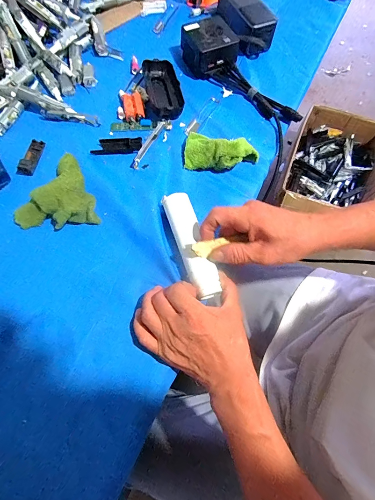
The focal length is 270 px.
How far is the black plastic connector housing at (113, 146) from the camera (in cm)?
40.1
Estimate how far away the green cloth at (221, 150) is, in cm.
38.4
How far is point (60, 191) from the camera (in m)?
0.33
